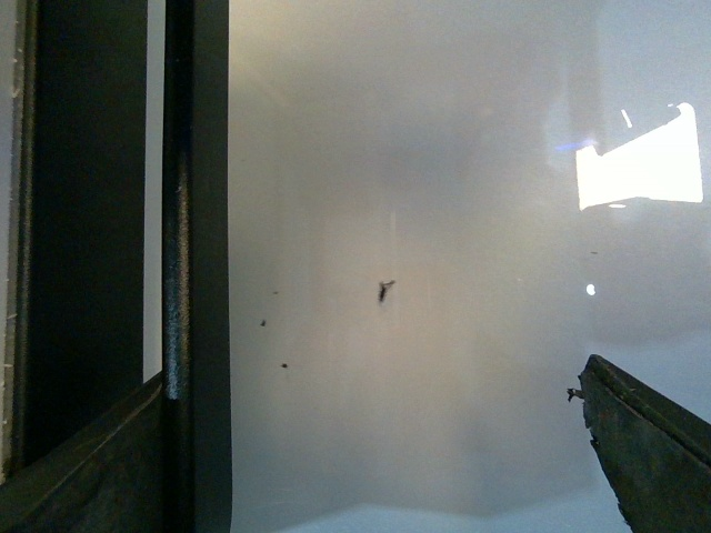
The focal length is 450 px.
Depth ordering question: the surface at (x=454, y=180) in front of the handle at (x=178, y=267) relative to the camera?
No.
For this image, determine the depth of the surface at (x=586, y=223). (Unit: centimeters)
Roughly 21.9 centimeters.
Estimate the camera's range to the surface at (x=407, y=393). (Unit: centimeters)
Roughly 24.2 centimeters from the viewpoint.
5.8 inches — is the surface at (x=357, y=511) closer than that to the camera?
No.
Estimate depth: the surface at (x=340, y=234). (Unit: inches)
It's about 10.3 inches away.
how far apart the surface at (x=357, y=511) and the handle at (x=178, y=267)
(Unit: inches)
Around 8.5 inches, point to point.
